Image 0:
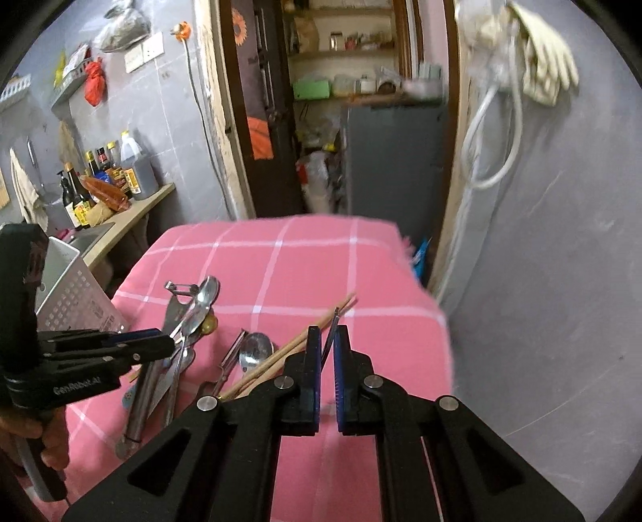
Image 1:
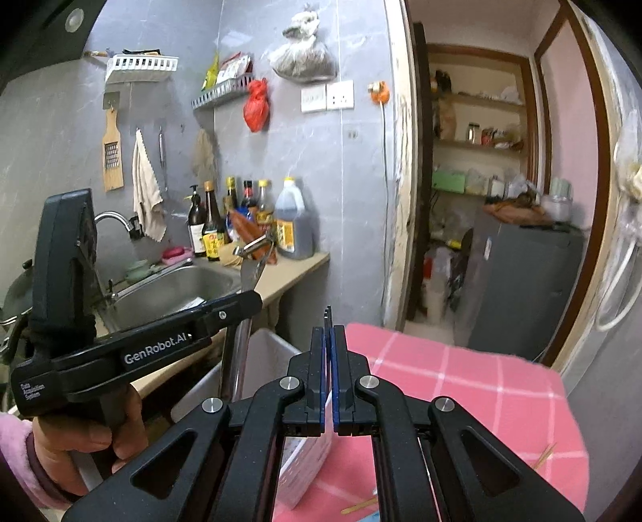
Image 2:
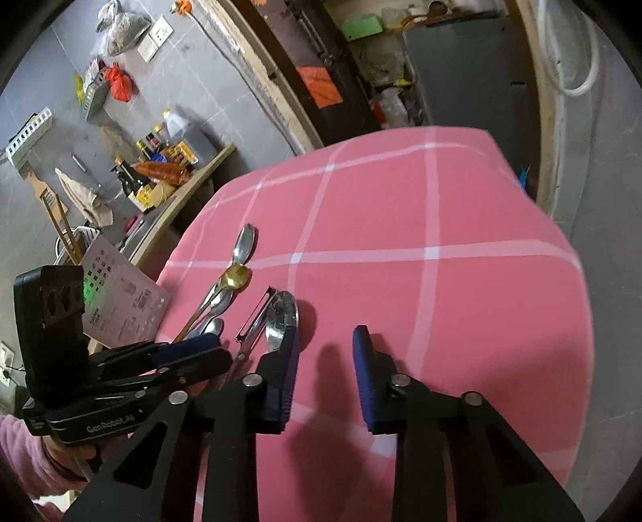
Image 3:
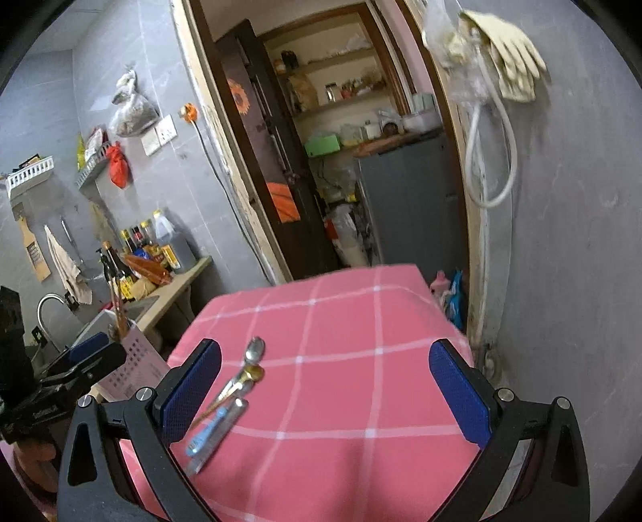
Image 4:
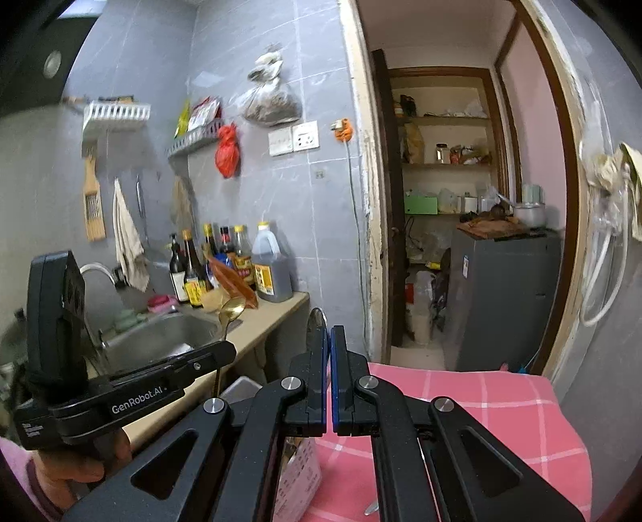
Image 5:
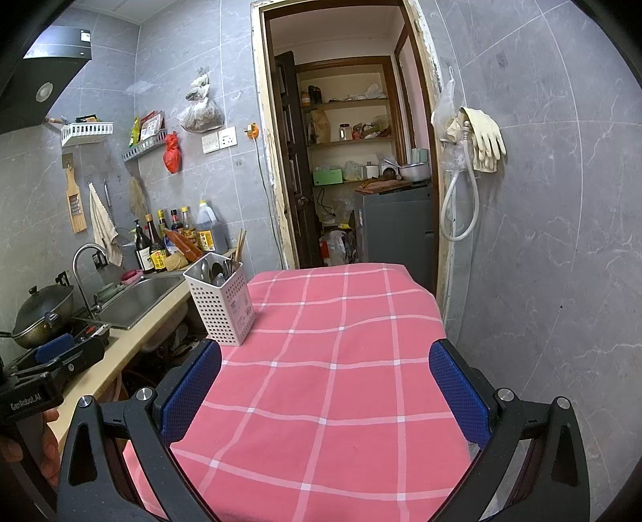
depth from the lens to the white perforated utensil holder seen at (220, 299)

42.2 centimetres

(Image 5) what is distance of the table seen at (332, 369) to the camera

37.5 centimetres

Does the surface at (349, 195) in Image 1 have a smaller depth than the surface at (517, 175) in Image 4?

Yes

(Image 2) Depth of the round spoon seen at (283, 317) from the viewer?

15.6 centimetres

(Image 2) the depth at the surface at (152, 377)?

10.6 centimetres

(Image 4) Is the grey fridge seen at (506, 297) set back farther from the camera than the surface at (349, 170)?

Yes

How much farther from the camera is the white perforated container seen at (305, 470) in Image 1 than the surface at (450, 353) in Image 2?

8.1 centimetres

